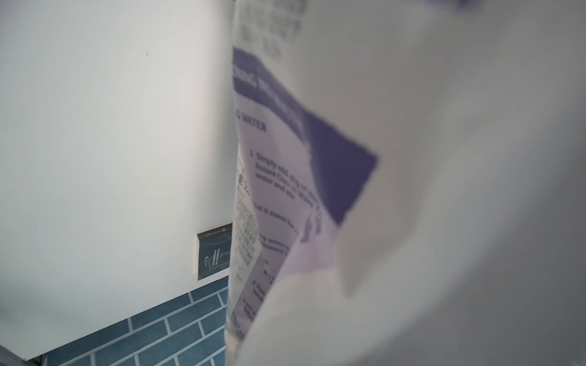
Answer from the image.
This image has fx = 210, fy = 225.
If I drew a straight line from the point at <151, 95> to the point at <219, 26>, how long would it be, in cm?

About 7.8 cm

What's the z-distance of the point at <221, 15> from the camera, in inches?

About 6.8 in

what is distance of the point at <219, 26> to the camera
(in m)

About 0.176 m

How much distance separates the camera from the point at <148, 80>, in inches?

About 6.9 in

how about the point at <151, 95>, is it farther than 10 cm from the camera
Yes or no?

Yes

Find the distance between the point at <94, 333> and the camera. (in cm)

About 42.0 cm

